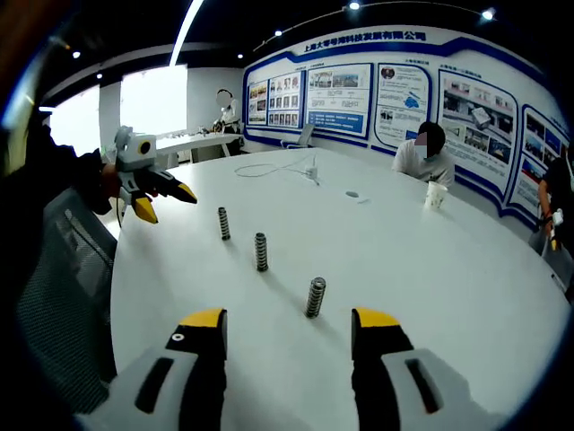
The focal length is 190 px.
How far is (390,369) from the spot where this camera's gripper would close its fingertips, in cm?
8.7

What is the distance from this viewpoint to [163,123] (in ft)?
10.26

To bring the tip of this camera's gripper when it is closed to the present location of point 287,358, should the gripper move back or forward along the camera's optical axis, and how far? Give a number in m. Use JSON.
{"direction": "forward", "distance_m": 0.026}

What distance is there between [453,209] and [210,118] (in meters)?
4.87

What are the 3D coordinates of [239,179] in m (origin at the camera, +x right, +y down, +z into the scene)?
(-0.167, -0.142, 0.601)

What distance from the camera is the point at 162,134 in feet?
10.51

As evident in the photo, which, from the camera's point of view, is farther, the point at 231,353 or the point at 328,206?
the point at 328,206

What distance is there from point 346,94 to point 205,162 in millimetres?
2173

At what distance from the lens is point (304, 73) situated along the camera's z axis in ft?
7.89

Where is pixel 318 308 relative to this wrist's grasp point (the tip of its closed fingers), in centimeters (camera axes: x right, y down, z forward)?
(2.7, 3.3, 6.5)

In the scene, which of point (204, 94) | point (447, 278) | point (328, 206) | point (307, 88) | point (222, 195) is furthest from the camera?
point (204, 94)

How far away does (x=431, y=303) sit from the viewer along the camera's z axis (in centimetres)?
19.9

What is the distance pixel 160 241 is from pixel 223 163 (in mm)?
574

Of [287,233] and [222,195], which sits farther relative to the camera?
[222,195]

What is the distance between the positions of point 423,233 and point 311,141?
2.79m

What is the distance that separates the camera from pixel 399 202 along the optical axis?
20.05 inches

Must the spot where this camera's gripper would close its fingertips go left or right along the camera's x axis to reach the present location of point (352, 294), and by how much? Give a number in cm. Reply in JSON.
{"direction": "right", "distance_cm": 7.8}

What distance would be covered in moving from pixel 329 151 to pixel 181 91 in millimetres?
4148

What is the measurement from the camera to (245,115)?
4244 millimetres

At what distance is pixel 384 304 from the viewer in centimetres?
20.8

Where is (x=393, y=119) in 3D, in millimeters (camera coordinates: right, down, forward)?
(1169, -1159, 1692)

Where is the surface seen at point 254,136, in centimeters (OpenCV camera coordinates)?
(-86.0, -202.5, 413.9)

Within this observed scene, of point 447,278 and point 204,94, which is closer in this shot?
point 447,278

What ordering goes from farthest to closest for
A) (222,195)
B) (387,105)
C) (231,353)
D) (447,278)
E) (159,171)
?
(387,105) → (222,195) → (159,171) → (447,278) → (231,353)

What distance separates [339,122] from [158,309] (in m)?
2.72

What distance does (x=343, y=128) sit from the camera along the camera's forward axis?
7.498ft

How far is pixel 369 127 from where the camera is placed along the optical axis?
1973mm
